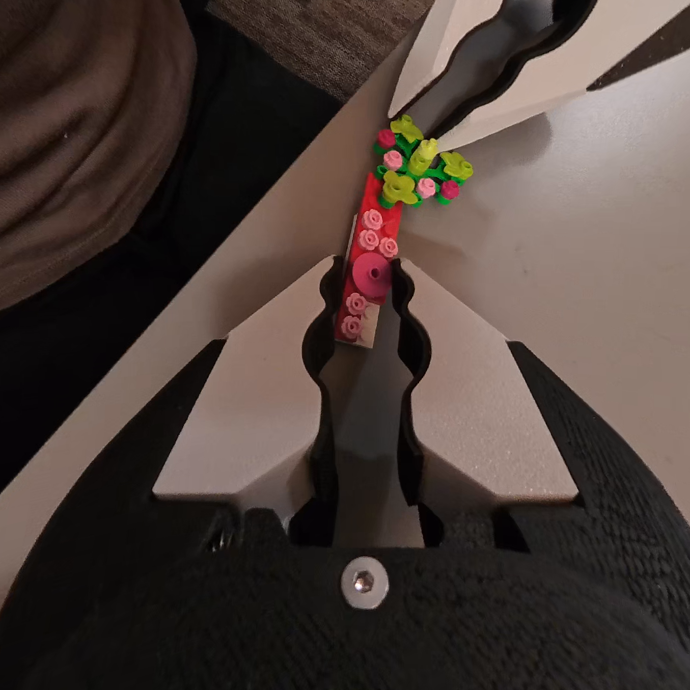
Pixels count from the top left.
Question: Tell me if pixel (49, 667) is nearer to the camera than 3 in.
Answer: Yes.

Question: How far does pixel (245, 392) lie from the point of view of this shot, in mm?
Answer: About 85 mm.

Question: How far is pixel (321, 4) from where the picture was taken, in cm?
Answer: About 104.8 cm.

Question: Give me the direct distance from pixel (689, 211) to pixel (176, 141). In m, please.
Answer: About 0.292 m.

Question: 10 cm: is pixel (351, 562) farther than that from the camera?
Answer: No.

